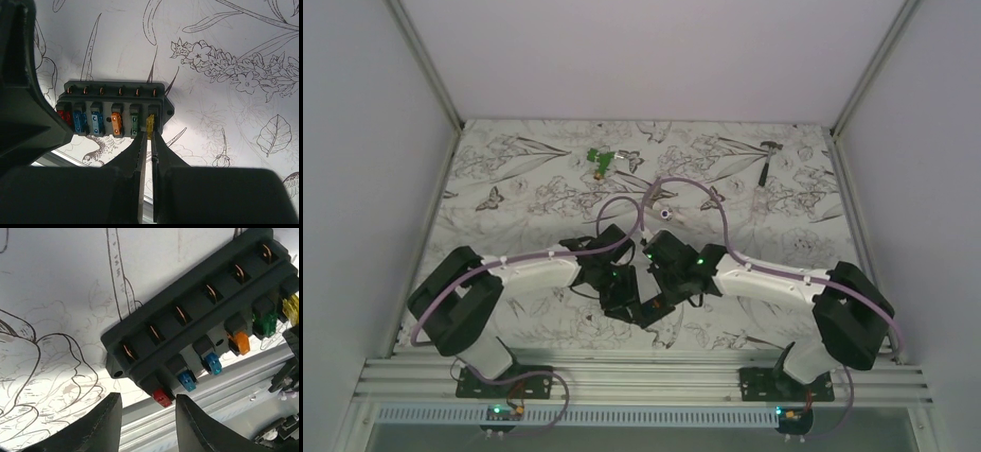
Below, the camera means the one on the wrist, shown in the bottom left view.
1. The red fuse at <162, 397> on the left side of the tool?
no
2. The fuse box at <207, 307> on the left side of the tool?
no
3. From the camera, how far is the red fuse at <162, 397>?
Roughly 134 mm.
